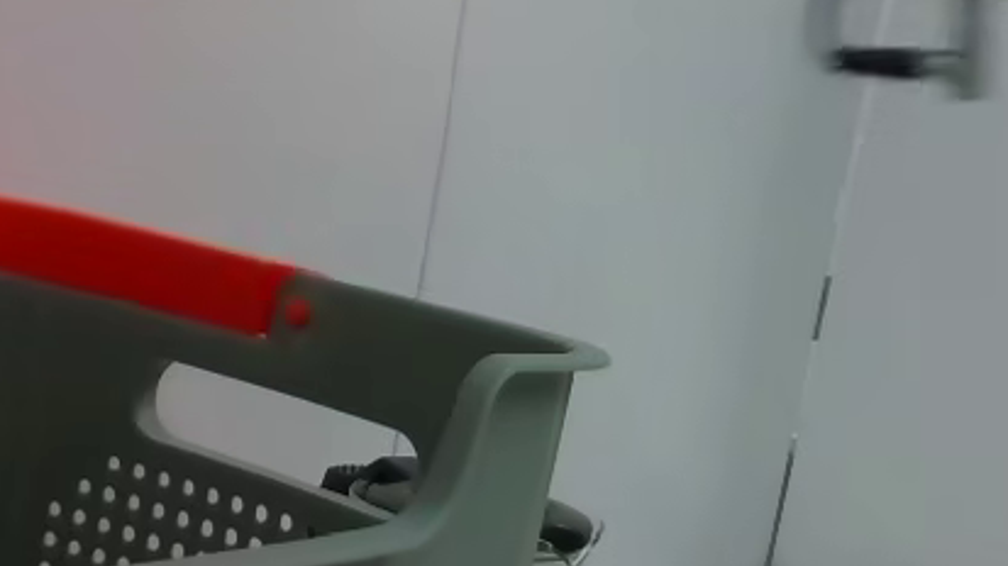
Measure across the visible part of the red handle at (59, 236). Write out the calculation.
True size ~ 2.4 cm
Endpoints: (51, 282), (65, 210)
Apparent size = sqrt((65 - 51)**2 + (282 - 210)**2) = 73 px
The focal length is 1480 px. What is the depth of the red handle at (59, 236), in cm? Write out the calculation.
Depth = focal length * true size / apparent size = 1480 * 2.4 / 73 = 48.7 cm
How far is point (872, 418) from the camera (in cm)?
100.2
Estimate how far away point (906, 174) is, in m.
0.983
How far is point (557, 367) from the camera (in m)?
0.336
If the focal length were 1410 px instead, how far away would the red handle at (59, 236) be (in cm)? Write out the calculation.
Depth = focal length * true size / apparent size = 1410 * 2.4 / 73 = 46.4 cm
